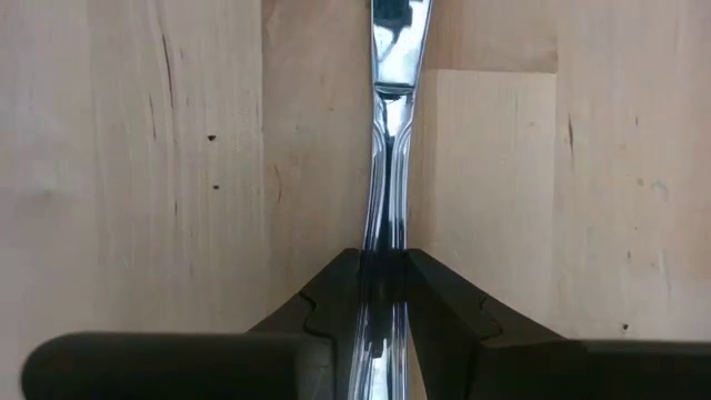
- point (48,351) distance from viewpoint (centimetres): 3.4
- distance from camera to point (379,89) (centimetres): 8.8
- point (443,189) observed depth (centimetres): 9.5
- point (202,182) z distance from camera (centimetres): 8.9
- point (379,89) ↔ point (202,182) distance (centimetres): 4.9
- range to point (91,20) (centimetres): 8.3
- est. distance point (443,189) to point (78,252) (centimetres): 9.2
